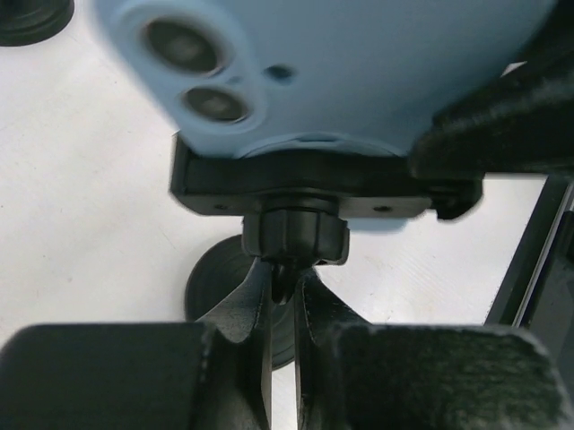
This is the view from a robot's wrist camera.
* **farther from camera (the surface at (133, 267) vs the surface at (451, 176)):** The surface at (133, 267)
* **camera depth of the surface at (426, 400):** 3.0cm
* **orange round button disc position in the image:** Not visible
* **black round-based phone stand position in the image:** (296, 235)
